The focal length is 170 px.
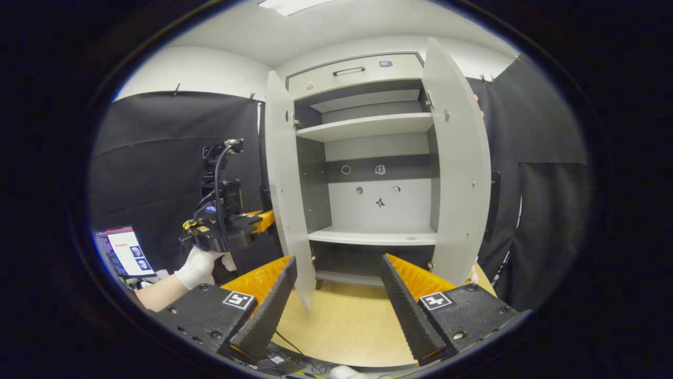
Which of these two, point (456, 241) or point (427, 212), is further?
point (427, 212)

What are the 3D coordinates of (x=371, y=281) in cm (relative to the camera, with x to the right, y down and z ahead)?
(14.9, 43.7, 63.6)

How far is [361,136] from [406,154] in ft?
0.786

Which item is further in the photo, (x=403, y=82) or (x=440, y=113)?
(x=403, y=82)

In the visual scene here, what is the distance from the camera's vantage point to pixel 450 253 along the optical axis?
12.56 inches

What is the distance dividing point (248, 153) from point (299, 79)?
74.9 centimetres

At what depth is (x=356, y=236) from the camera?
2.176ft

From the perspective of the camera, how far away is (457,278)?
0.238 metres

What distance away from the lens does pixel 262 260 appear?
1.160m

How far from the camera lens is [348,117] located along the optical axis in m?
0.746

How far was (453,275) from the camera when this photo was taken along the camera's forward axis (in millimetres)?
267

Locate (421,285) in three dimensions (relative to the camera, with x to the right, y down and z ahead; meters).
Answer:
(0.057, 0.071, 0.089)

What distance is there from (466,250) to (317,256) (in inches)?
28.08

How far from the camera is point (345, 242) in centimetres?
62.2

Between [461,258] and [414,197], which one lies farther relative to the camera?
[414,197]

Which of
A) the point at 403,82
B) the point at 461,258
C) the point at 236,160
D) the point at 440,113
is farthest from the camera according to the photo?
the point at 236,160

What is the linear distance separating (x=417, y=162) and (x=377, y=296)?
771 mm

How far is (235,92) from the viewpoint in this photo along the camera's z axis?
1.012 metres

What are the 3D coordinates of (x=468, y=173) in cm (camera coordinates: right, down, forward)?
(23.0, -3.9, 23.0)

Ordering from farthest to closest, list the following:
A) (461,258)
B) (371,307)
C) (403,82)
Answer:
1. (371,307)
2. (403,82)
3. (461,258)

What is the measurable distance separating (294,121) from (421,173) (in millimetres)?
634

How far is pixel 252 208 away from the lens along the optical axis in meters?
1.115

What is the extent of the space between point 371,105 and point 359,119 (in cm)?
32.4
